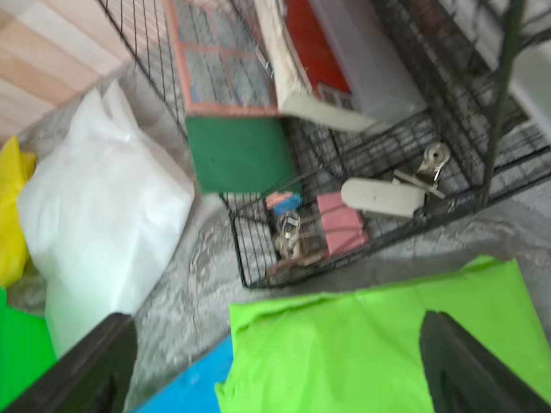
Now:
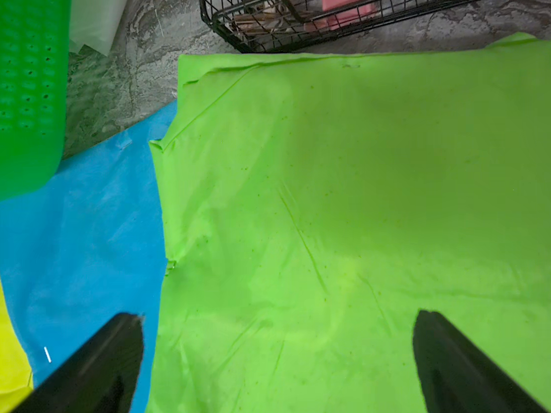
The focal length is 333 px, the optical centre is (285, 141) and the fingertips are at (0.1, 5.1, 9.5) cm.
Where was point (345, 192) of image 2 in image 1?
out of view
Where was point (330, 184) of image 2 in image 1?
out of view
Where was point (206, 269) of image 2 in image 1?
out of view
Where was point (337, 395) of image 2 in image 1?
out of view
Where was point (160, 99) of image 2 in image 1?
[218, 329]
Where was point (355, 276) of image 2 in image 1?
out of view
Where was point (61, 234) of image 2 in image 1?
out of view
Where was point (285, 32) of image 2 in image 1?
[307, 267]
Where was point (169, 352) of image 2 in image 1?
out of view
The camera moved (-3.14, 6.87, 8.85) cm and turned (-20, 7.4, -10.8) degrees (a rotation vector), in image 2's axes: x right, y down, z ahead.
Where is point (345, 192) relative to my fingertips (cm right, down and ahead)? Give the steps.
In image 1: out of view, so can't triangulate
Depth by eye ≈ 18.4 cm
Right of the camera ≈ 3.3 cm
Down from the camera ≈ 2.6 cm
Offset = (right, down, depth) − fingertips = (3.3, 2.6, 18.4) − (0.1, 5.1, 9.5) = (3.2, -2.5, 8.9) cm
Would closing now pinch that exact spot? no
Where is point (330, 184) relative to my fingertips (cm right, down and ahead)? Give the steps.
In image 1: out of view, so can't triangulate
Depth by eye ≈ 18.7 cm
Right of the camera ≈ 2.5 cm
Down from the camera ≈ 2.2 cm
Offset = (right, down, depth) − fingertips = (2.5, 2.2, 18.7) − (0.1, 5.1, 9.5) = (2.4, -2.9, 9.2) cm
Would closing now pinch that exact spot? no
